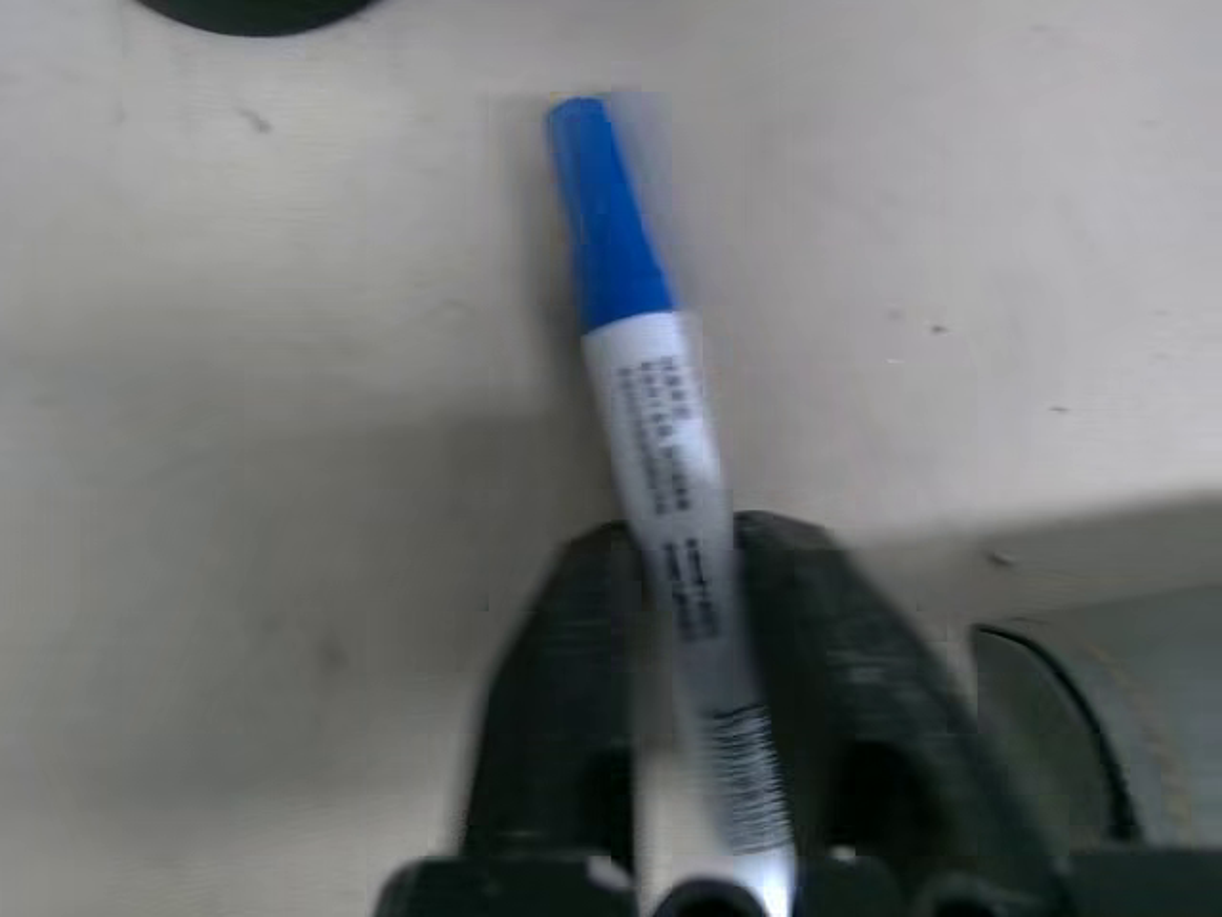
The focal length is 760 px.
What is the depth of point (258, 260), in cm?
10.3
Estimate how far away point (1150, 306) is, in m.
0.11
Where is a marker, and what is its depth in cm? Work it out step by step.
Pixel: (638, 348)
Edge pixels: (629, 520), (727, 495)
Size in the image = √((727 - 629)² + (520 - 495)²) = 101 px
Actual size ≈ 1.3 cm
Depth = focal length · actual size / size in the image = 760 · 1.3 / 101 = 9.8 cm
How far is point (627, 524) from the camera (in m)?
0.10
